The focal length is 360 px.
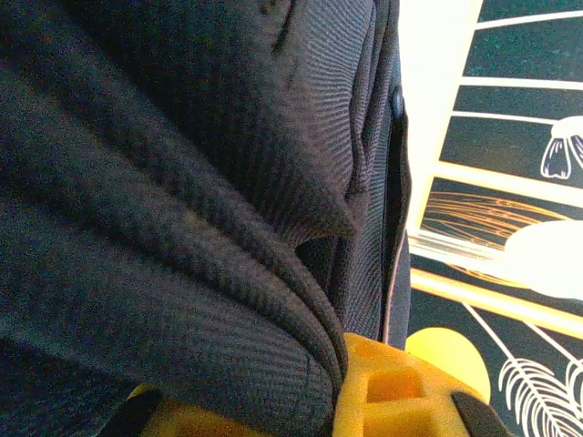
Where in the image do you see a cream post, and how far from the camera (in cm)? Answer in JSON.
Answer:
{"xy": [433, 91], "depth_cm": 45.1}

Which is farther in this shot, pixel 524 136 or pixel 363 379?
pixel 524 136

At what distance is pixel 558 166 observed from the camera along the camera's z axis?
1.617 feet

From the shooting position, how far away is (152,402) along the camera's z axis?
61mm

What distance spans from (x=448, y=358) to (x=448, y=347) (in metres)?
0.021

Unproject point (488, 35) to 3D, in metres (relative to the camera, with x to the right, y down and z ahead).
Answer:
(0.209, -0.194, 0.374)

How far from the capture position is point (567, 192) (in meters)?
0.531

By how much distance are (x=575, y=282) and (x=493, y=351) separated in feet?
0.726

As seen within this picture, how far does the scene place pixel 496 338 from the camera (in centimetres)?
70.9

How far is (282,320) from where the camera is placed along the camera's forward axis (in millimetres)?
66

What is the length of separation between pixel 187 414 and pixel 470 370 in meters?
0.774

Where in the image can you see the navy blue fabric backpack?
(182,200)

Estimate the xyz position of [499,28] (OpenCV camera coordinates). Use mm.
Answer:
(214, -196, 364)

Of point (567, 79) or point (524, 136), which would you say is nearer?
point (567, 79)

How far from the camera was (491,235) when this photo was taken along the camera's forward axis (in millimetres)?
703

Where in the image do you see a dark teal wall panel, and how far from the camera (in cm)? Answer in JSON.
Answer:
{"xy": [533, 55], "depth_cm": 37.5}

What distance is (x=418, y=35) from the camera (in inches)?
15.36

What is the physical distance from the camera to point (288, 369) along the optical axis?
0.064m

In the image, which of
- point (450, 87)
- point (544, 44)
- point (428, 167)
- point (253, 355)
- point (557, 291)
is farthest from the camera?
point (557, 291)
